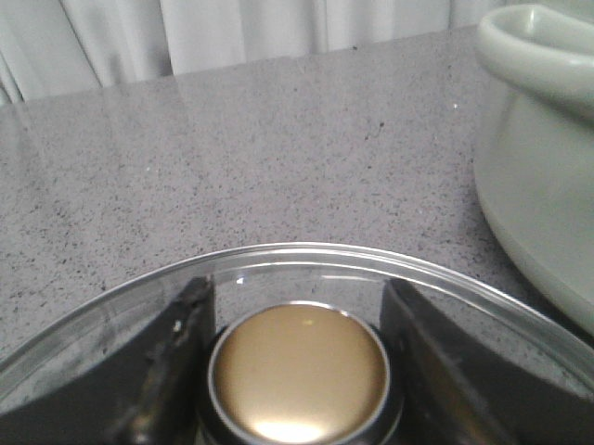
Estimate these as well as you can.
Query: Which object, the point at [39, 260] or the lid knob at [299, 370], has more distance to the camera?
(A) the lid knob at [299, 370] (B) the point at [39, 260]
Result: (B) the point at [39, 260]
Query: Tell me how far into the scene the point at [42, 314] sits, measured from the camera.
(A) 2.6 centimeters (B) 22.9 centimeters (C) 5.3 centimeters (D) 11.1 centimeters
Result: (B) 22.9 centimeters
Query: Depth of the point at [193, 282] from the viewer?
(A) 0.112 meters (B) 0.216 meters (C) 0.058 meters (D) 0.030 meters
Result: (A) 0.112 meters
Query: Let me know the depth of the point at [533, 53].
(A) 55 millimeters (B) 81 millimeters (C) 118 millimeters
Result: (C) 118 millimeters
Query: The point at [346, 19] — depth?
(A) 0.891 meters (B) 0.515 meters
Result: (B) 0.515 meters
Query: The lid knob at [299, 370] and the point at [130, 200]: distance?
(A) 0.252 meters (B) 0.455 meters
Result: (A) 0.252 meters
